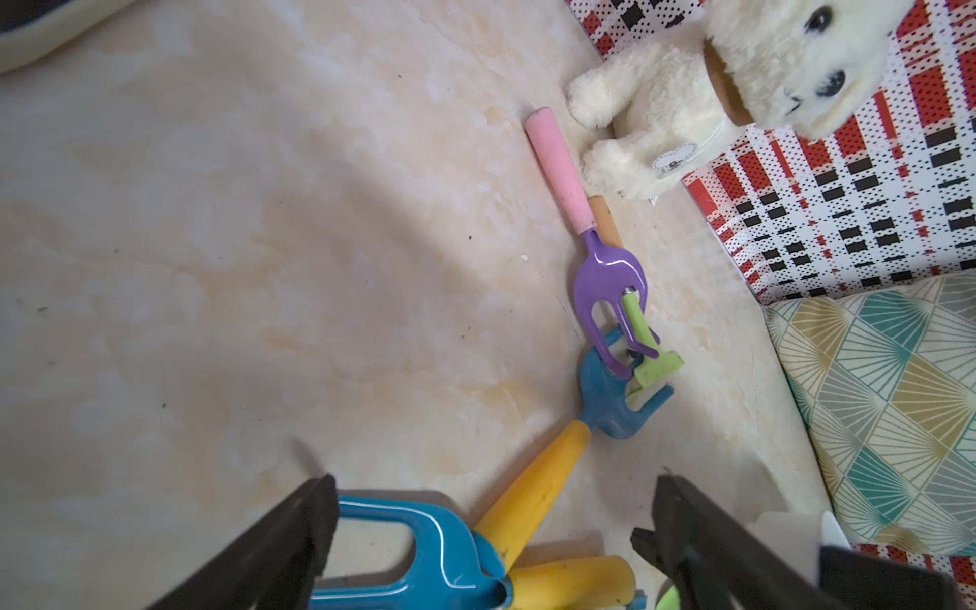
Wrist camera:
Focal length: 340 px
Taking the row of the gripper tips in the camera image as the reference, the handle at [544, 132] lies above it.
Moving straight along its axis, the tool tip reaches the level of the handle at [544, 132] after 24.9 centimetres.
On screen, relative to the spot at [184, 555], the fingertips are higher.
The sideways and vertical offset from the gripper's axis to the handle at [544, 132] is 4.2 centimetres right and 7.7 centimetres up.
